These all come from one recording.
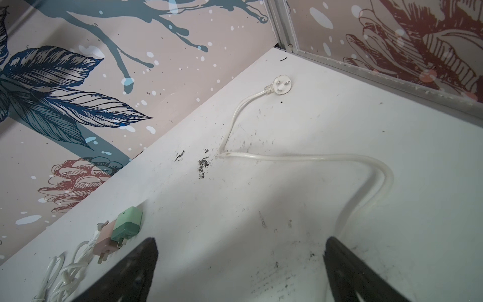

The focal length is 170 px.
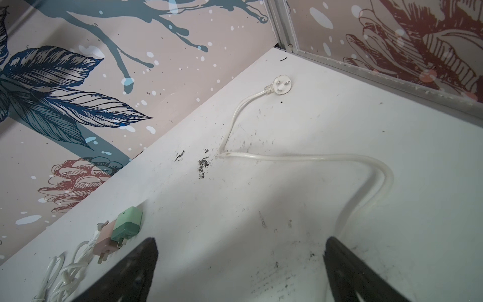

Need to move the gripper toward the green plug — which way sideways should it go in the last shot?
Left.

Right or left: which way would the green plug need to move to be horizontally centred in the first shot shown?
Right.

